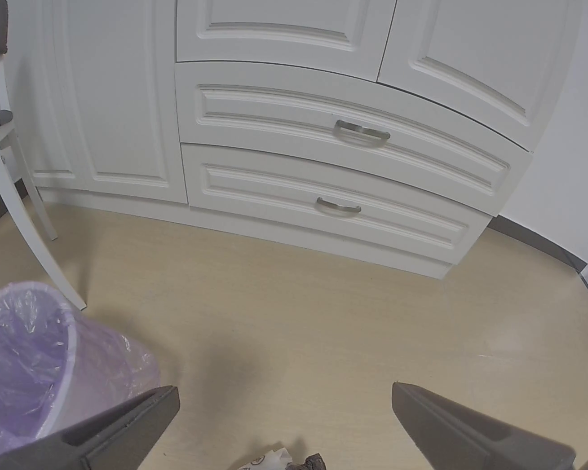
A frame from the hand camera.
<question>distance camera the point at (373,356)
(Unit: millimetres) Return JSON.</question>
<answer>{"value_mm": 442}</answer>
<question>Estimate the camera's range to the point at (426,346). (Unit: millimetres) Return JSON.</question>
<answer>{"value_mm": 477}</answer>
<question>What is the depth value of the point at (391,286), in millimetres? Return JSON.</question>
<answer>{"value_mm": 621}</answer>
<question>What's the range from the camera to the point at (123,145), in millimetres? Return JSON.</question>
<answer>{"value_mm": 527}</answer>
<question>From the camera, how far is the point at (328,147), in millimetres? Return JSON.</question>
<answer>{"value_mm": 482}</answer>
